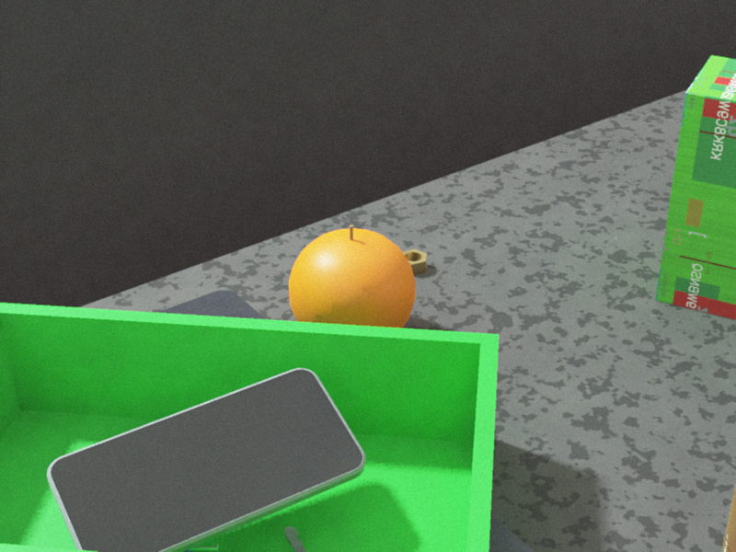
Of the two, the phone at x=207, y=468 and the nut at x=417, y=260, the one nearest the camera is the phone.
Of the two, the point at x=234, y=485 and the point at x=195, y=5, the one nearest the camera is the point at x=234, y=485.
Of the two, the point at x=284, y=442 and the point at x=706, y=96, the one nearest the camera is the point at x=284, y=442.
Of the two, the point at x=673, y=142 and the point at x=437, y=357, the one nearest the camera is the point at x=437, y=357.
